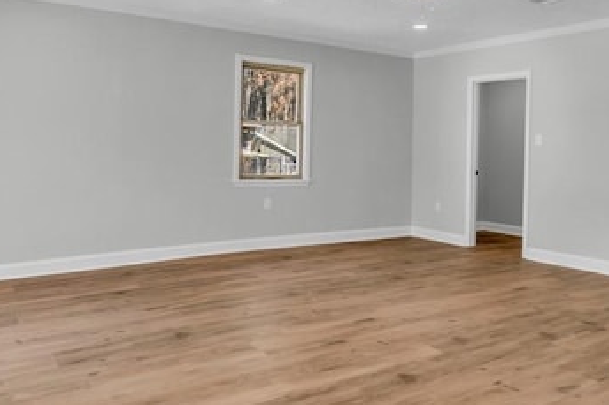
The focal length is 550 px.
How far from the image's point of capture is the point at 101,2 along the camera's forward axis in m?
4.87

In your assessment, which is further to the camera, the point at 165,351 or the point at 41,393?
the point at 165,351

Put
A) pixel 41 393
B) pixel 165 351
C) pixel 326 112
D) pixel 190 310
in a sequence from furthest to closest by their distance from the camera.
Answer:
1. pixel 326 112
2. pixel 190 310
3. pixel 165 351
4. pixel 41 393

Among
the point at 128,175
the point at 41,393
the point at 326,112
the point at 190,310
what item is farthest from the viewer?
the point at 326,112

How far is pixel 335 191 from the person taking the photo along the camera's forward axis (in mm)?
6878

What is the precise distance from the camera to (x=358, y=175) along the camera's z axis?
7065mm

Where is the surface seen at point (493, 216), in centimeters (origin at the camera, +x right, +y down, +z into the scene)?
(281, 18, 835)

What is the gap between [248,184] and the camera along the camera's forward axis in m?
6.15

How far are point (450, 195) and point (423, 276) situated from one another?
2096 mm

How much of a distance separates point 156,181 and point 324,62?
8.33ft

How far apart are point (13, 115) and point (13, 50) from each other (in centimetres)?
57

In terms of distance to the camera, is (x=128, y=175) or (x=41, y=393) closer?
(x=41, y=393)

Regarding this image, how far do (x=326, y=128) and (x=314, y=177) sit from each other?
0.63 metres

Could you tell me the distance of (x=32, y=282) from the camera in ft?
15.5

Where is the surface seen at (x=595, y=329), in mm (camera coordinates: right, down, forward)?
(1951, 835, 3852)

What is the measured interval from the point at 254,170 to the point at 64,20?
2.54 m

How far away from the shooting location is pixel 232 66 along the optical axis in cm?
587

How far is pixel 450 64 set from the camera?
22.6ft

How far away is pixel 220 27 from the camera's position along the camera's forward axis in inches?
225

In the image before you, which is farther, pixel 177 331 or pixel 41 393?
pixel 177 331

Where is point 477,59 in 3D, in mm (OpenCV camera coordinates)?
(2097, -1760, 6572)

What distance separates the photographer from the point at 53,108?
4.84m

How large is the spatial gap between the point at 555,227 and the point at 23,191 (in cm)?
527
